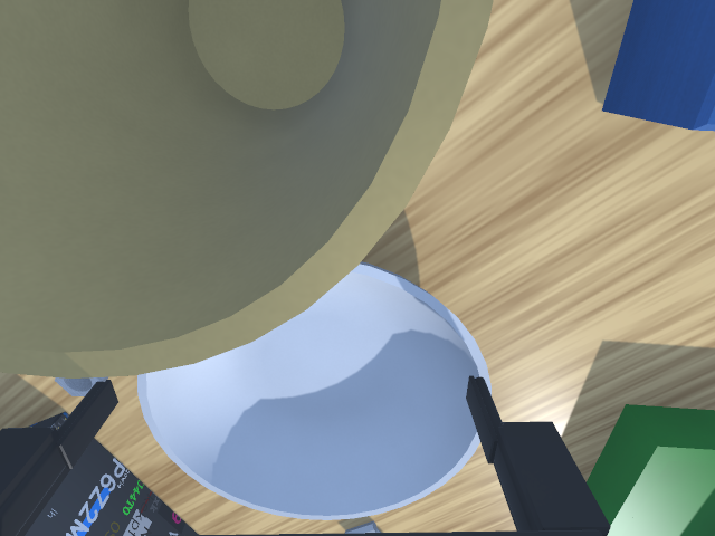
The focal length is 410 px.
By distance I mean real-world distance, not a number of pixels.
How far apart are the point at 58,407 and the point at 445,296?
6.85 inches

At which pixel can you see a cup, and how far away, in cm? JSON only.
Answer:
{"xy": [206, 164], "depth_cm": 7.6}

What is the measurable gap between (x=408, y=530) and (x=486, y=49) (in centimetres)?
22.6

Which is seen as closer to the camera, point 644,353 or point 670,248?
point 670,248

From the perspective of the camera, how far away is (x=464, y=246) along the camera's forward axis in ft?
0.462

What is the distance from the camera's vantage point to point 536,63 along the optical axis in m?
0.115

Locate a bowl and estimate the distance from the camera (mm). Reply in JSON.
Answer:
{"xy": [327, 404], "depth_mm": 170}

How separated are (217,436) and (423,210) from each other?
0.120 meters

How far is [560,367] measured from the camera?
165mm

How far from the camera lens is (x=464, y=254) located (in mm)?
142

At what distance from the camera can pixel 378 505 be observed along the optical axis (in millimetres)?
163

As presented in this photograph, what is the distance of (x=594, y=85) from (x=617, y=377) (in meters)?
0.116

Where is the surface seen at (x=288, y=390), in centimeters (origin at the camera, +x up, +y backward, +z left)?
(-5.0, -16.7, 2.8)

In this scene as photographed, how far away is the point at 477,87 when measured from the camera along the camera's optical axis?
0.118 m

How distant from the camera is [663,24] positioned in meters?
0.096

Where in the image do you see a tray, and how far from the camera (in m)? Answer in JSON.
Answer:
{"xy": [644, 461], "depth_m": 0.160}

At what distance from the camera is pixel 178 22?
0.103 m

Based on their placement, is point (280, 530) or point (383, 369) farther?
point (280, 530)

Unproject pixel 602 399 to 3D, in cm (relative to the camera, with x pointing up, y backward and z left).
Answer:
(-5.6, -17.2, -10.4)
